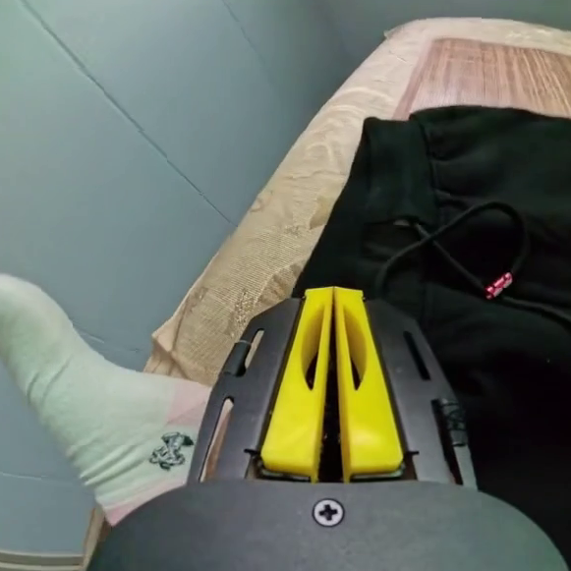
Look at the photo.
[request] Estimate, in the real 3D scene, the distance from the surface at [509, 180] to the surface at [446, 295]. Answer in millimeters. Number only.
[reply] 146
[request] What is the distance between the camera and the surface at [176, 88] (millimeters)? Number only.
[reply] 767
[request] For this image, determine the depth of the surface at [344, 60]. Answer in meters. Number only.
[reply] 1.334
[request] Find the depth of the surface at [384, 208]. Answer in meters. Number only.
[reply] 0.206
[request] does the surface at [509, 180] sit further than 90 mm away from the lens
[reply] yes
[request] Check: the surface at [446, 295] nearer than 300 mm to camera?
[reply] yes
